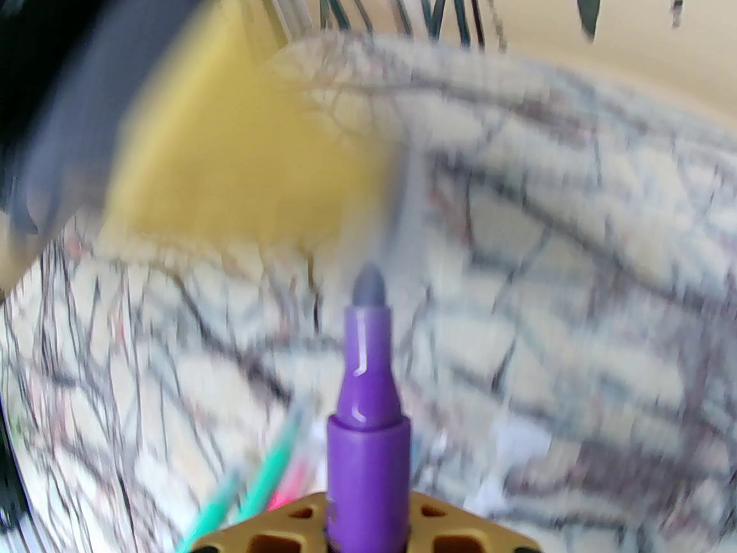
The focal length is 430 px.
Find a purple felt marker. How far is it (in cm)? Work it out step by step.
Location: (368, 429)
Edges: (327, 425), (410, 426)
Apparent size = √((410 - 327)² + (426 - 425)²) = 83 px
Actual size ≈ 1.2 cm
Depth = focal length × actual size / apparent size = 430 × 1.2 / 83 = 6.2 cm
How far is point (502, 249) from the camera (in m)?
0.289
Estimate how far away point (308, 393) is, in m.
0.262
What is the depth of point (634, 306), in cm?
23.5
